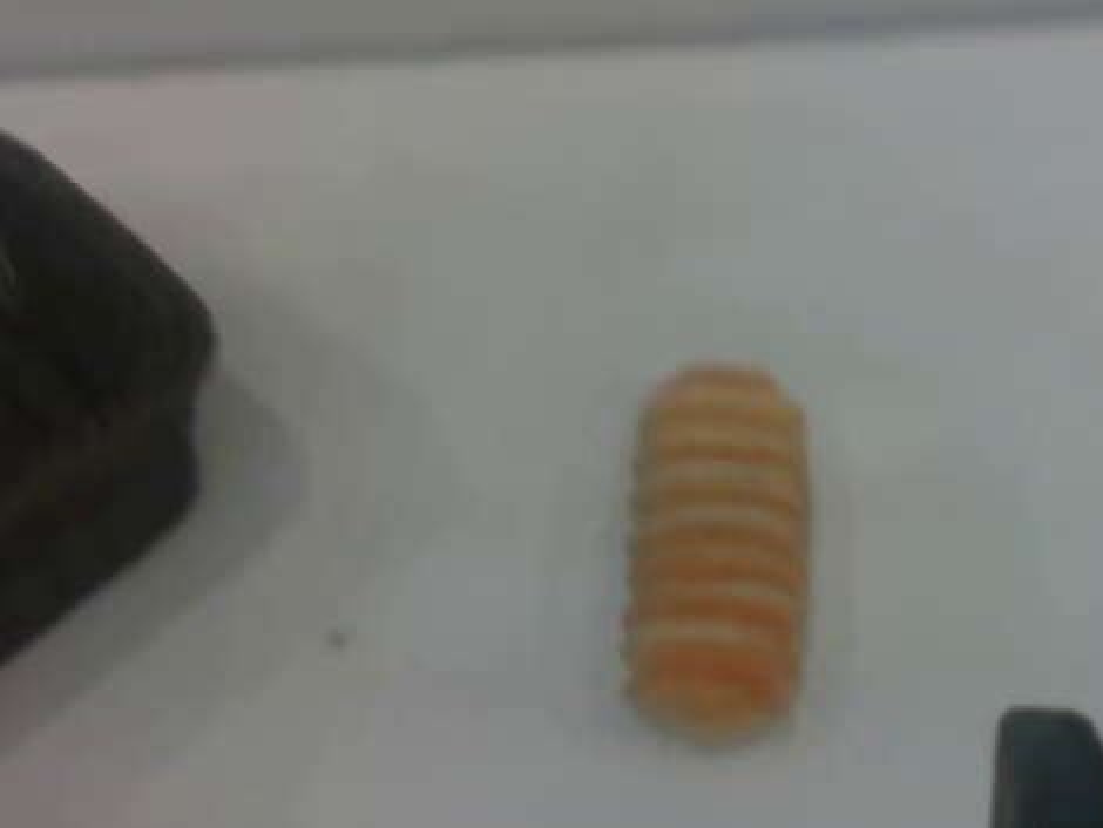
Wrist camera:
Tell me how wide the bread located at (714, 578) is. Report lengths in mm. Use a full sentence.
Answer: From the image, the width of the bread located at (714, 578) is estimated at 62 mm.
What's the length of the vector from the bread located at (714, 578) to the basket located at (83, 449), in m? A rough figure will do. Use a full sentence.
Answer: A string stretched from the bread located at (714, 578) to the basket located at (83, 449) would measure 0.21 m.
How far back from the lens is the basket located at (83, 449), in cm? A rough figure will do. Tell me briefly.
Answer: The depth of the basket located at (83, 449) is 48 cm.
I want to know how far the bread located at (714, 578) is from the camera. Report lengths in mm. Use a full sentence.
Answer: Looking through the camera, the bread located at (714, 578) is about 468 mm away.
